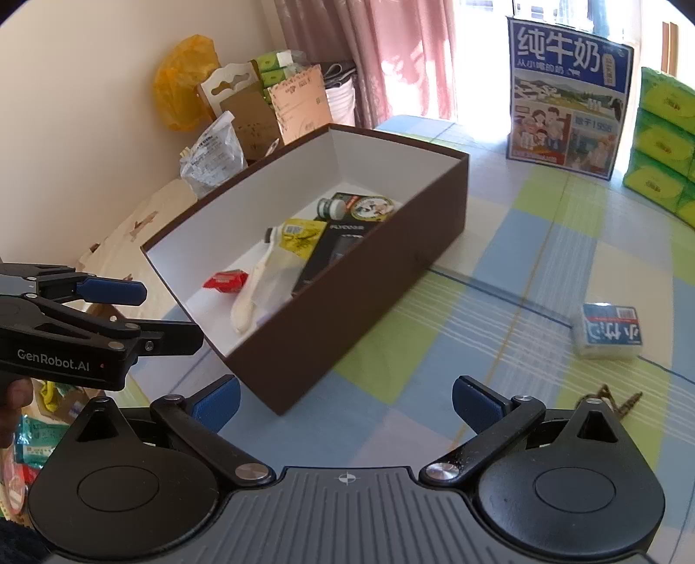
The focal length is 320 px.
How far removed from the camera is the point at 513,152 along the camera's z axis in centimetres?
49.3

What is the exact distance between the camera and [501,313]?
32.6 cm

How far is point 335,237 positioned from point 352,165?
0.18 m

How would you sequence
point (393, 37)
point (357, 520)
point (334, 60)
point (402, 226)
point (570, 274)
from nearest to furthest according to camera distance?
point (357, 520), point (402, 226), point (570, 274), point (393, 37), point (334, 60)

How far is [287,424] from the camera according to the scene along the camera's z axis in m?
0.29

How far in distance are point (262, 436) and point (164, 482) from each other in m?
0.27

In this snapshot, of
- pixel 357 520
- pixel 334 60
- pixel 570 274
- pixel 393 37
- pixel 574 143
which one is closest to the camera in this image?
pixel 357 520

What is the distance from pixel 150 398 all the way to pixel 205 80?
4.509ft

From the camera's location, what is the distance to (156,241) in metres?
0.35

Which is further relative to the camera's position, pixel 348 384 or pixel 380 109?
pixel 380 109

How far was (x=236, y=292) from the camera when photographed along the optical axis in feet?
1.32

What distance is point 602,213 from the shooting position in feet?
1.26

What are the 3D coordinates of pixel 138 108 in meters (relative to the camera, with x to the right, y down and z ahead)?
(-1.011, -0.929, 1.128)

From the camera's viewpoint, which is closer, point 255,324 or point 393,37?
point 255,324

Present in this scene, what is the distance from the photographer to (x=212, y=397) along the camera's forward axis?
10.1 centimetres

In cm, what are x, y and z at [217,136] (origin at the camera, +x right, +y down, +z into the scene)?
(-45.9, -58.0, 98.6)

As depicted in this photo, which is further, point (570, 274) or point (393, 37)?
point (393, 37)

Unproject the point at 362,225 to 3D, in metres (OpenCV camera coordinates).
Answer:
(0.019, -0.089, 0.385)

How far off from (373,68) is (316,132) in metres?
1.24

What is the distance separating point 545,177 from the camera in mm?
461

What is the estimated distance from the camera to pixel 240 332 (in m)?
0.37

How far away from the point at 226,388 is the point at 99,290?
16.2 centimetres

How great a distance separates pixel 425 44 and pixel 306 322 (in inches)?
59.31
